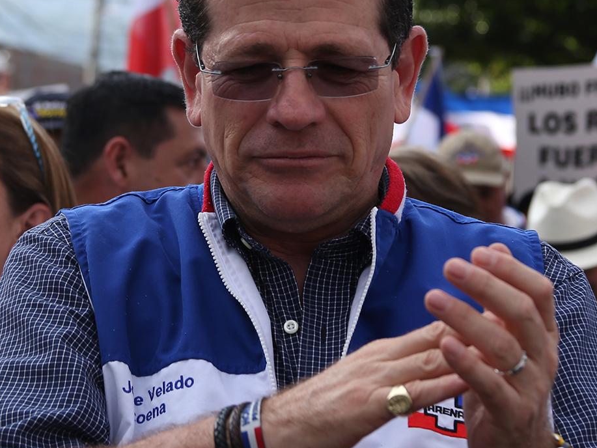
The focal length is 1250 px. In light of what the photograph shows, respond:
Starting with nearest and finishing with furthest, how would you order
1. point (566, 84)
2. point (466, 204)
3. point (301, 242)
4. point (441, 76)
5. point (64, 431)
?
point (64, 431) < point (301, 242) < point (466, 204) < point (566, 84) < point (441, 76)

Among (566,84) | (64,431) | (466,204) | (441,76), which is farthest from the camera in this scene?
(441,76)

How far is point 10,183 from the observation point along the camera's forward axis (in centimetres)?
341

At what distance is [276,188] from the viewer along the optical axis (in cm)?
204

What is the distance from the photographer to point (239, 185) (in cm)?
207

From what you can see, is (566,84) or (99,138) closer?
(99,138)

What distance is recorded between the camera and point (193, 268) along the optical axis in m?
2.02

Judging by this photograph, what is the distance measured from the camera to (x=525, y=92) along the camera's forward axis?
8.65m

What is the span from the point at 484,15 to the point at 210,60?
2081cm

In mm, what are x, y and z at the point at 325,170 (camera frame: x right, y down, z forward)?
(44, -88, 2051)

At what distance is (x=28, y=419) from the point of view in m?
1.79

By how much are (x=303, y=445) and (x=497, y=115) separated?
18.6m

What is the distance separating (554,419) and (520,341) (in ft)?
1.17

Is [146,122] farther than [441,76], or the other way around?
[441,76]

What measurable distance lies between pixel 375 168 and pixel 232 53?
32cm

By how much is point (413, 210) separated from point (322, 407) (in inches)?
25.8

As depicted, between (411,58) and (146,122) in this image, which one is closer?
(411,58)

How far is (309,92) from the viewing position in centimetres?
202

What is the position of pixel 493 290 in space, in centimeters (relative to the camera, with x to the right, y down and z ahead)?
(24, 8, 156)

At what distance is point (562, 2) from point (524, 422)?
20905 mm

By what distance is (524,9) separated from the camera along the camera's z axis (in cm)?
2180

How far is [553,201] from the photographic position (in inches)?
234

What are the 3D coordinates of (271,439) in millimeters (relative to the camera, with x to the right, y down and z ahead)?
(-35, 277, 1617)
